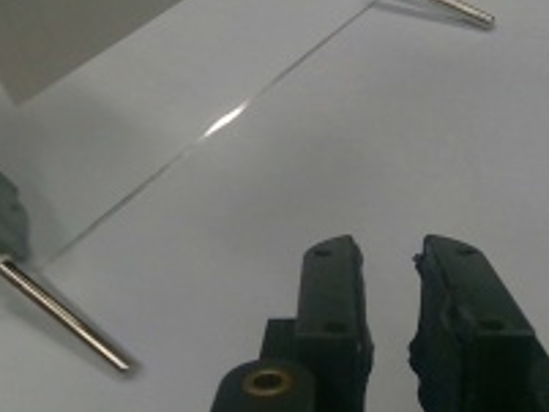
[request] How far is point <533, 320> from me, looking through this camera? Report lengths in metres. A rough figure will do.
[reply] 0.16
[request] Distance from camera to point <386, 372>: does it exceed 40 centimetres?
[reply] No.
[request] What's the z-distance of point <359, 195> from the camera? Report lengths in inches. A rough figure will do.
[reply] 8
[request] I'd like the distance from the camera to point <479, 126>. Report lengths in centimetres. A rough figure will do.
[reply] 22
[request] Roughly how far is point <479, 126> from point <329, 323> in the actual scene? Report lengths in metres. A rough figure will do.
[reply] 0.17
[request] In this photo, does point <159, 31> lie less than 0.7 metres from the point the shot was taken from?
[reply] Yes.
